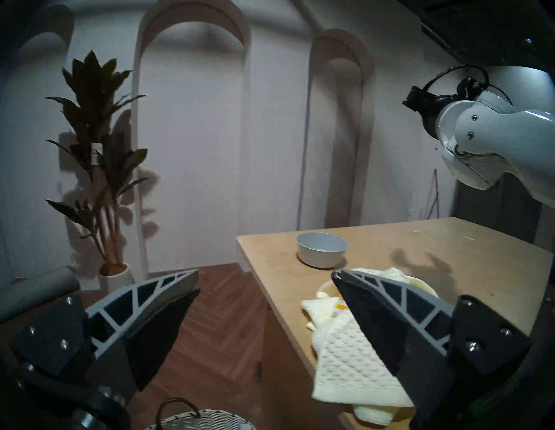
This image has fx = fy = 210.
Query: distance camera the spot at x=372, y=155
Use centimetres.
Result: Around 210.3 centimetres
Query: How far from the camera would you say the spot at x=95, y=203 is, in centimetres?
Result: Around 107.3 centimetres
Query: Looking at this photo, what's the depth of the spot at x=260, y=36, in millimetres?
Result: Around 1403 millimetres
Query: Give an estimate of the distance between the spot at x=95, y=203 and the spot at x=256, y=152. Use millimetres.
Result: Around 1120 millimetres
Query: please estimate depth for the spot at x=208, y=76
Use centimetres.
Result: Around 151.4 centimetres
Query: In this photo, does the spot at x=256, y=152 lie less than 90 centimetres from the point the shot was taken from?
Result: No
